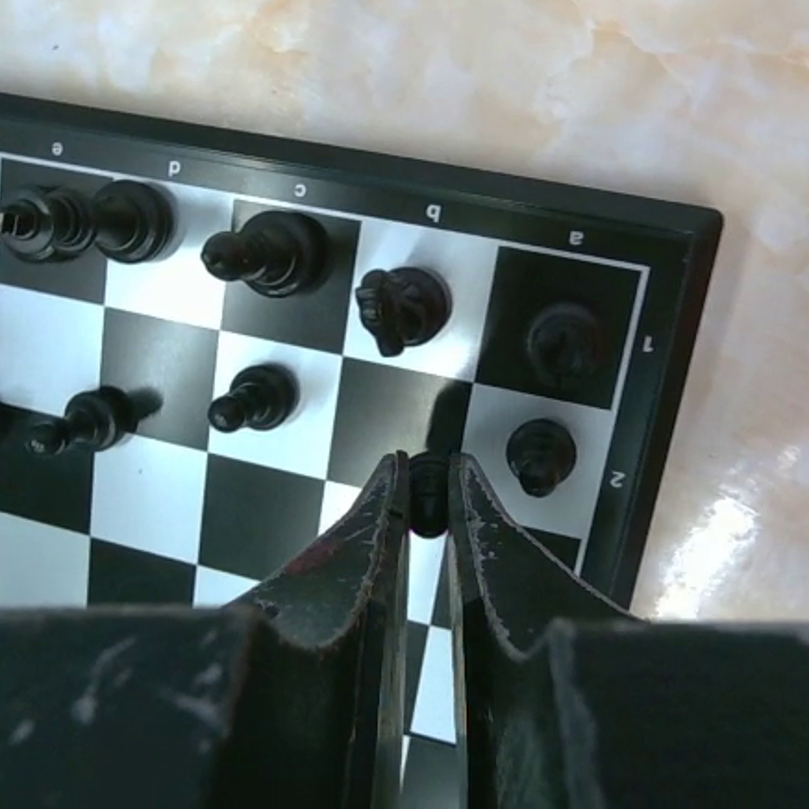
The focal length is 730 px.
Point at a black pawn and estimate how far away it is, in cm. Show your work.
Pixel: (260, 400)
Edge pixels: (250, 369), (254, 428)
Size in pixels = √((254 − 250)² + (428 − 369)²) = 59 px
Actual size ≈ 1.4 cm
Distance from the camera = focal length × actual size / size in pixels = 730 × 1.4 / 59 = 17.3 cm
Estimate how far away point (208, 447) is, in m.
0.18
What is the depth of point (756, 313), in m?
0.17
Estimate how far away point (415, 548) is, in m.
0.18
